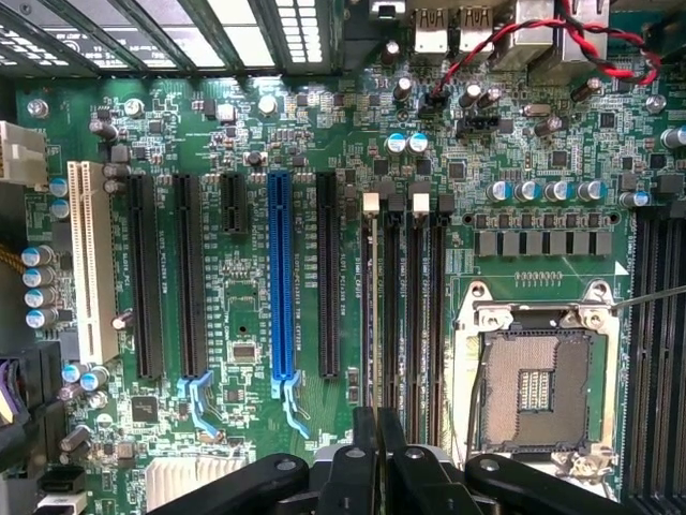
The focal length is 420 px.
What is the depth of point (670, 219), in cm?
17.5
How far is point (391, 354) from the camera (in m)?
0.195
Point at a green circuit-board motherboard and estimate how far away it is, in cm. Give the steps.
Position in the image: (268, 224)
Edges: (57, 296), (629, 276)
Size in the image = sqrt((629 - 57)^2 + (296 - 276)^2) = 572 px
Actual size ≈ 26.4 cm
Distance = focal length * actual size / size in the image = 420 * 26.4 / 572 = 19.4 cm
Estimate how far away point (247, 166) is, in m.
0.189
